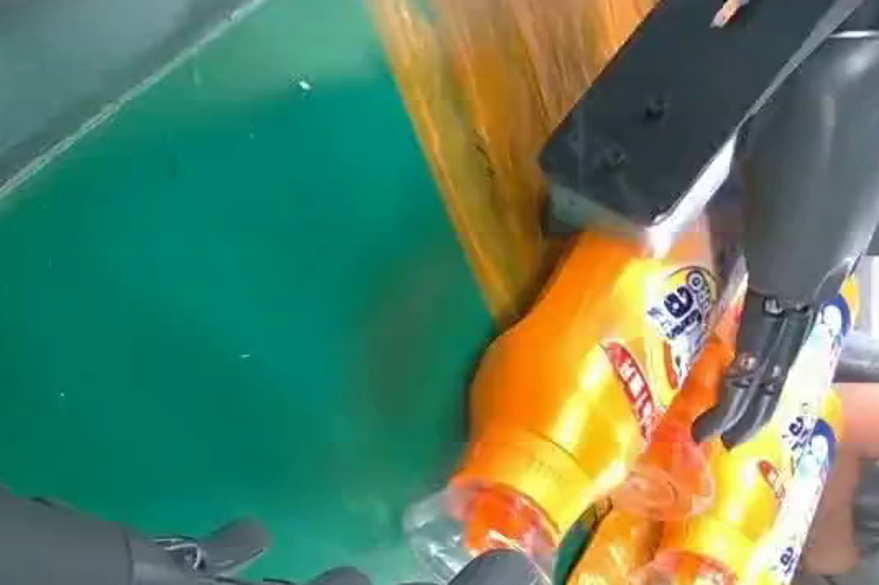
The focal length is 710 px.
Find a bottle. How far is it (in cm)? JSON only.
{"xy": [584, 368], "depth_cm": 28.1}
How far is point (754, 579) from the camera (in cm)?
50.5
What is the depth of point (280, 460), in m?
0.25
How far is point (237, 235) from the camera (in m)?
0.22
